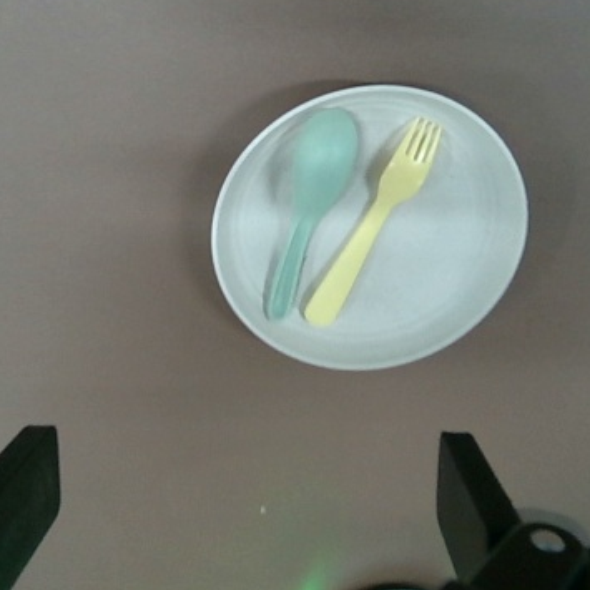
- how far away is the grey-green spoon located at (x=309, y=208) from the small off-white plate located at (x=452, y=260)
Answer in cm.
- The distance is about 11.1 centimetres.
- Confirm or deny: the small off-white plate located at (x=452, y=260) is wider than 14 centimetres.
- Yep.
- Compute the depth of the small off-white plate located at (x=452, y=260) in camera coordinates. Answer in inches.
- The depth is 17.4 inches.
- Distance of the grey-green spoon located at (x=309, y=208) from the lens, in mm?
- Roughly 405 millimetres from the viewpoint.
